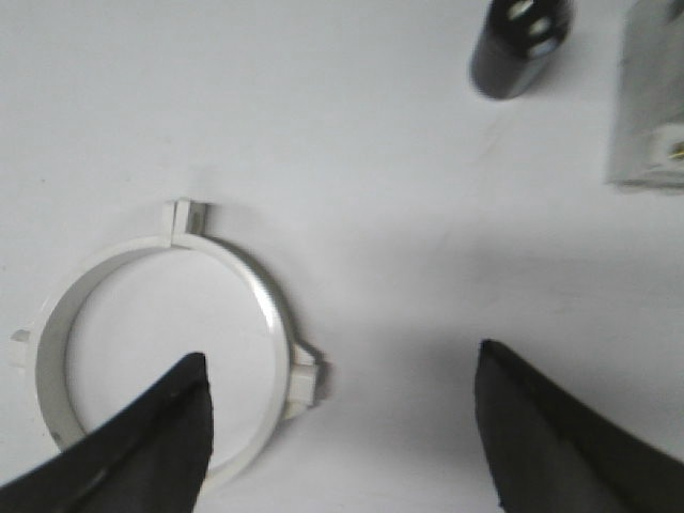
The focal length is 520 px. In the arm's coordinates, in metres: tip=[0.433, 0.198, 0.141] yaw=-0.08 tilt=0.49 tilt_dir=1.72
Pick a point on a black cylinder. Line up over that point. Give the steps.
Black cylinder: at (524, 32)
Spot straight below the gripper: (382, 345)
Error right in the image ≈ 0.056 m
Error up in the image ≈ 0.114 m
Image right, in the arm's axes = (cos(yaw), sin(yaw)) = (cos(-0.08), sin(-0.08)) = (0.997, -0.080)
Image up, in the arm's axes = (-sin(yaw), cos(yaw)) = (0.080, 0.997)
Move = error right × image right + error up × image up = 0.056 × (0.997, -0.080) + 0.114 × (0.080, 0.997) = (0.065, 0.109) m
New position = tip + move = (0.433, 0.198) + (0.065, 0.109) = (0.498, 0.307) m
Distance to move = √(0.065² + 0.109²) = 0.127 m
Lined up before moving (within 0.02 m)? 0.127 ≥ 0.02, so no
